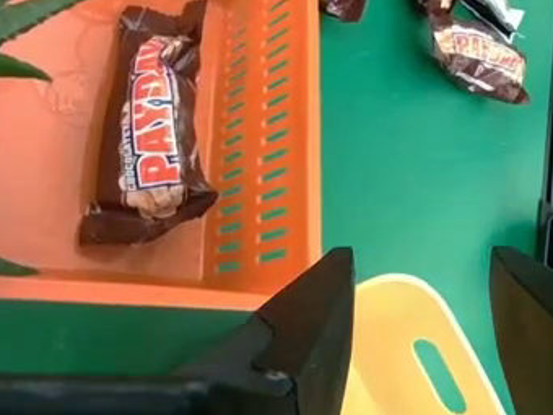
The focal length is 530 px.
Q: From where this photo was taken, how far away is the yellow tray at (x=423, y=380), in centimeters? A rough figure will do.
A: 21 centimeters.
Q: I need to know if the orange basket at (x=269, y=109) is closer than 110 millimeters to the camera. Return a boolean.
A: False
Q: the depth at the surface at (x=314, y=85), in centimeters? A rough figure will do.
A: 18 centimeters.
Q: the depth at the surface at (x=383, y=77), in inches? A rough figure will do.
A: 12 inches.
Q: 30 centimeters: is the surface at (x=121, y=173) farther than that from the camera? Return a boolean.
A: False
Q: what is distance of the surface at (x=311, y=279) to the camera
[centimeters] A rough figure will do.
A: 9 centimeters.
